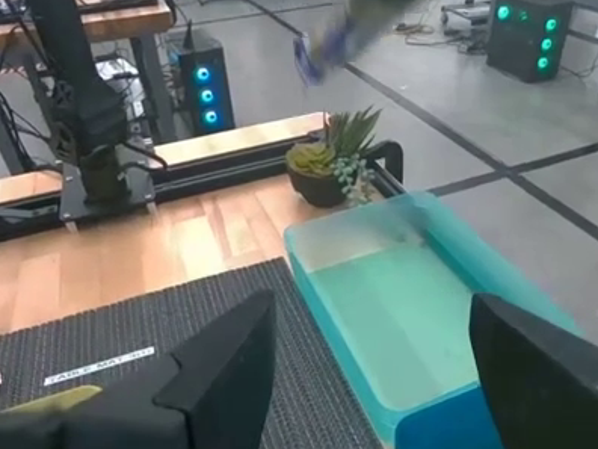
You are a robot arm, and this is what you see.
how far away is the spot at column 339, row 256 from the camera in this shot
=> The distance between the lens and the spot at column 339, row 256 is 56.9 cm.
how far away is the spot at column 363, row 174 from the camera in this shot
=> The distance between the lens and the spot at column 363, row 174 is 64.5 cm.
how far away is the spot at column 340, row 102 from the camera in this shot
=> The distance between the lens and the spot at column 340, row 102 is 310.8 cm.
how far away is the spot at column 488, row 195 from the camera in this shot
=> The distance between the lens and the spot at column 488, row 195 is 214.2 cm.
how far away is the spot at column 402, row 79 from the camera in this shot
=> The distance between the lens and the spot at column 402, row 79 is 335.3 cm.
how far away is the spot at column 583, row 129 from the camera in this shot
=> The distance between the lens and the spot at column 583, row 129 is 257.9 cm.
